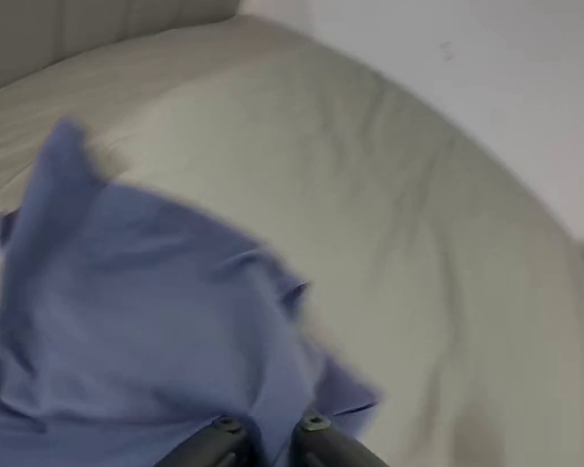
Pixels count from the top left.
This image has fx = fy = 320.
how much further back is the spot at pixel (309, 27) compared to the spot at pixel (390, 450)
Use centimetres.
63.0

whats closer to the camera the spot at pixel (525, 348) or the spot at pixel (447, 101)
spot at pixel (525, 348)

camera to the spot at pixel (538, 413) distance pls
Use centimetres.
30.0

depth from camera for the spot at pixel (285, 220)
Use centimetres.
31.8

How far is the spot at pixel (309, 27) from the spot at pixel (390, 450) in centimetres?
99.9

